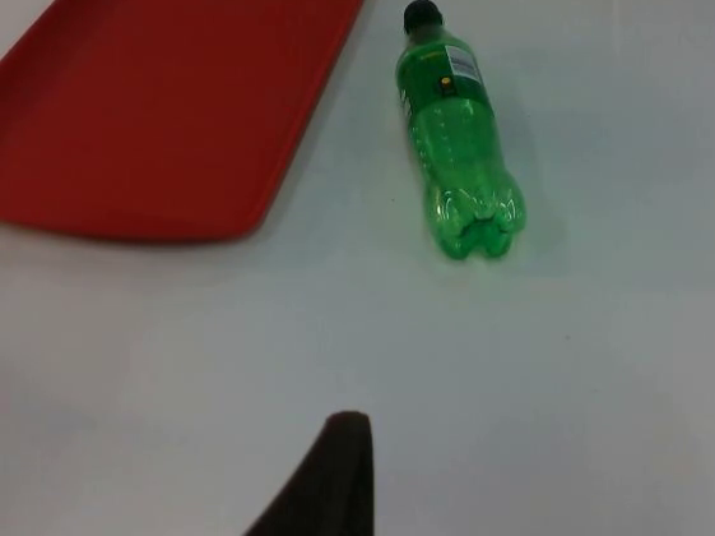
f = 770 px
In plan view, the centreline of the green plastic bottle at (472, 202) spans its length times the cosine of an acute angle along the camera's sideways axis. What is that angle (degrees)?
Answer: 81
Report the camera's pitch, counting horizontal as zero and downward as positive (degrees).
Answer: 51
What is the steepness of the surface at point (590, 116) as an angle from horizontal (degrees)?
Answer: 0
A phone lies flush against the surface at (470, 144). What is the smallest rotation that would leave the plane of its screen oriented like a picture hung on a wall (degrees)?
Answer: 77
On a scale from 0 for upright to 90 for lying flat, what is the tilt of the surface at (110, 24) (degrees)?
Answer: 90
